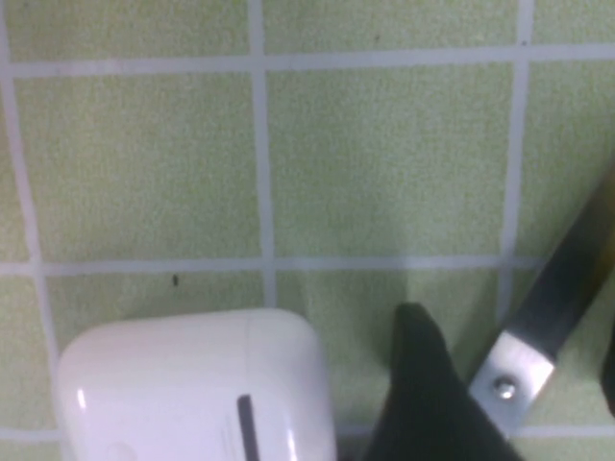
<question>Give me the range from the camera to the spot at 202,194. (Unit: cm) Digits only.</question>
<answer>11.8</answer>
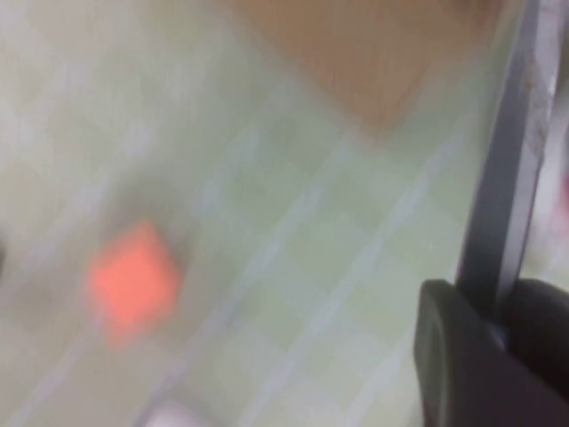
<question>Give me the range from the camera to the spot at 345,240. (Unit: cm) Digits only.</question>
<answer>33.3</answer>
